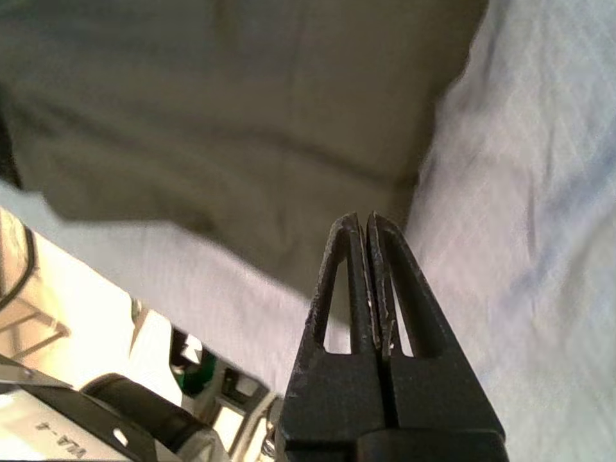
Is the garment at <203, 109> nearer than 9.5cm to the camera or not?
Nope.
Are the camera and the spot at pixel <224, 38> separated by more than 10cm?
Yep.
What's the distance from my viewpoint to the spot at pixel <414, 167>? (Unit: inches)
7.1in.
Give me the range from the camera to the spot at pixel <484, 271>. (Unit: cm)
18.1cm.
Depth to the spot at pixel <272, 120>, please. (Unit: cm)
19.7cm.
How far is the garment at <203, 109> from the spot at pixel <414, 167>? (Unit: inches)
4.3in.
